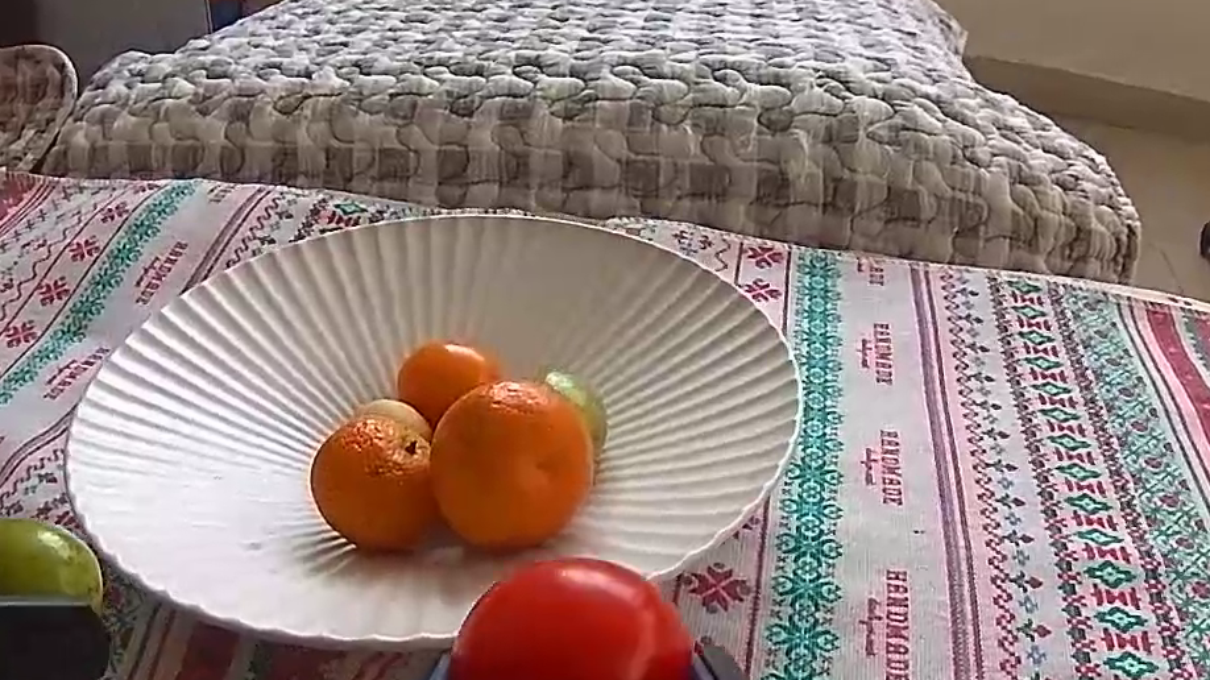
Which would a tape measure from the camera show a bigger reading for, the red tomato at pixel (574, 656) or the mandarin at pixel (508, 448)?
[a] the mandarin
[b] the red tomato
[a] the mandarin
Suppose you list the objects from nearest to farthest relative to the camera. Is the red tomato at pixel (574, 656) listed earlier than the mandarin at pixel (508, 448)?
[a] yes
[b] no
[a] yes
